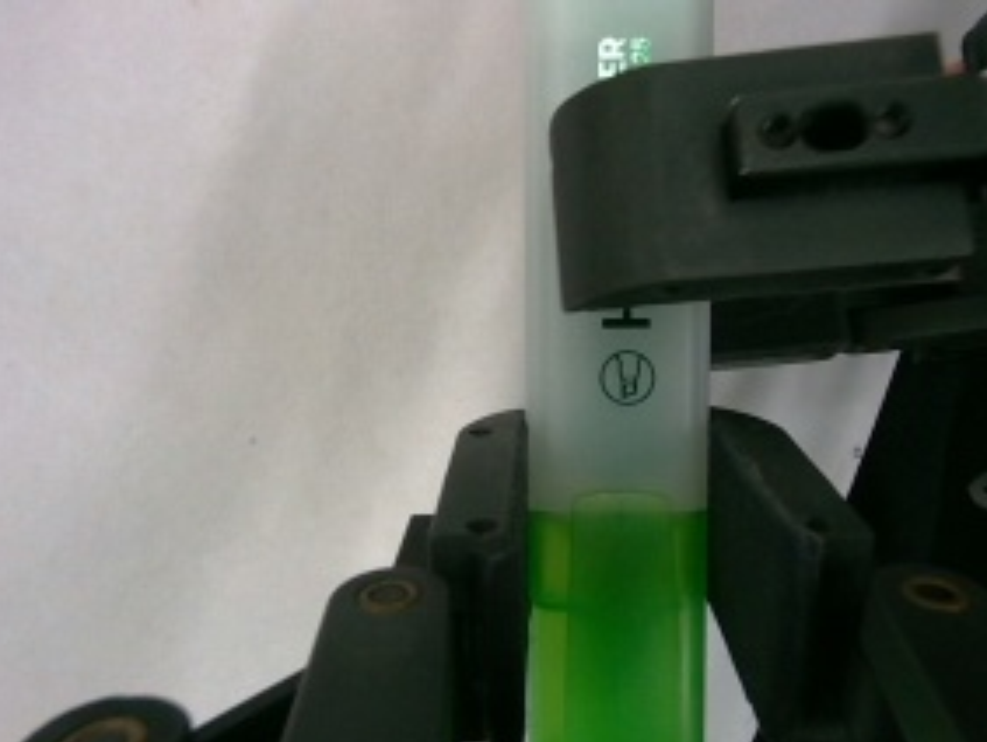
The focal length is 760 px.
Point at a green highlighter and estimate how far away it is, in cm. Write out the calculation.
Pixel: (617, 362)
Edge pixels: (530, 402), (705, 402)
Size in pixels = 705 - 530 = 175 px
Actual size ≈ 2.0 cm
Distance from the camera = focal length × actual size / size in pixels = 760 × 2.0 / 175 = 8.7 cm
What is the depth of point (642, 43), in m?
0.088
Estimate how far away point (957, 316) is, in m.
0.116
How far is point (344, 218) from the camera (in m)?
0.168
